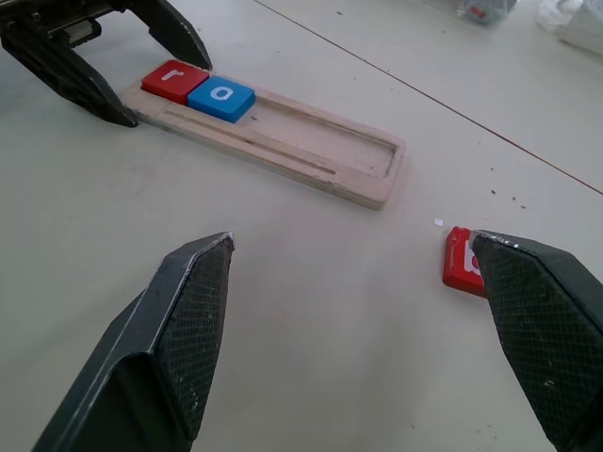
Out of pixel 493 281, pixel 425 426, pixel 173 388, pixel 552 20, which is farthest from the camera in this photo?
pixel 552 20

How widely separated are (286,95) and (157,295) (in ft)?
0.624

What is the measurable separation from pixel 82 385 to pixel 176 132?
0.172 meters

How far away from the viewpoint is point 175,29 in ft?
0.753

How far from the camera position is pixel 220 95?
0.211m

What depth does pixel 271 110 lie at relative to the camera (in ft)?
0.728

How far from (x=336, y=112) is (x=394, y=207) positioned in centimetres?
7.4

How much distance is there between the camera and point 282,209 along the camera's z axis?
18.6 centimetres

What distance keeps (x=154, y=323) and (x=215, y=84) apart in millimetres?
186

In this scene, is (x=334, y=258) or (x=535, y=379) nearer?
(x=535, y=379)

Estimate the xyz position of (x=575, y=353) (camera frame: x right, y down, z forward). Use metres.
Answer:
(0.047, 0.022, 0.062)

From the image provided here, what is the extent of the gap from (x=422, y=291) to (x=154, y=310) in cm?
13.2

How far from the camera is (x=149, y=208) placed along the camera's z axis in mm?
171

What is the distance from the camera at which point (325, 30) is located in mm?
289

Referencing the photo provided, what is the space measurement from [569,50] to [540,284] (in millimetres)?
372

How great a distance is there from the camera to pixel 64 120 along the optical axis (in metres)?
0.201

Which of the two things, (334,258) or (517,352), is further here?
(334,258)

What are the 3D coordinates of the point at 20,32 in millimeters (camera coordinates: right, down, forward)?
(-133, -93, 176)

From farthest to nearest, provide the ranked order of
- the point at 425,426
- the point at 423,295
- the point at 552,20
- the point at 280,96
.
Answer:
the point at 552,20 → the point at 280,96 → the point at 423,295 → the point at 425,426

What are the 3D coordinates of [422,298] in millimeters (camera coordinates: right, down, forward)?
(56, 33, 164)

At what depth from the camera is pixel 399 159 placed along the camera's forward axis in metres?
0.204

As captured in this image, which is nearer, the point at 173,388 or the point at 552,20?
the point at 173,388

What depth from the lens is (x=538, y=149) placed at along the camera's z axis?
23.7 cm
